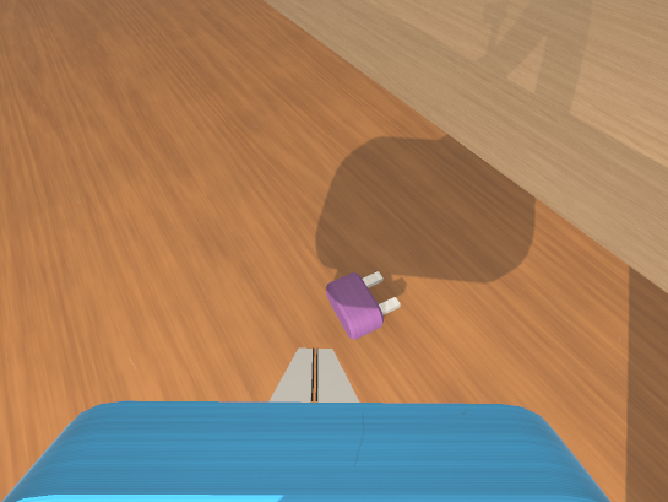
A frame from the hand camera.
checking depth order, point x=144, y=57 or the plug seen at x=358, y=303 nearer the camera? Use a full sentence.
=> Looking at point x=144, y=57 and the plug seen at x=358, y=303, what sits nearer the lens is the plug seen at x=358, y=303.
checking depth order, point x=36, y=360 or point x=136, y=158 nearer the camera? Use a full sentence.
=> Looking at point x=36, y=360 and point x=136, y=158, what sits nearer the lens is point x=36, y=360.
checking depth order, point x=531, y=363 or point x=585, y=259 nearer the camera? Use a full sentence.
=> Looking at point x=531, y=363 and point x=585, y=259, what sits nearer the lens is point x=531, y=363.
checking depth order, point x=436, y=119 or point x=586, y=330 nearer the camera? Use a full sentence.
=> Looking at point x=436, y=119 and point x=586, y=330, what sits nearer the lens is point x=586, y=330.
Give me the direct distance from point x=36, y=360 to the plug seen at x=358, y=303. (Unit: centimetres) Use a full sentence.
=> The estimated distance from the plug seen at x=358, y=303 to point x=36, y=360 is 21.2cm.
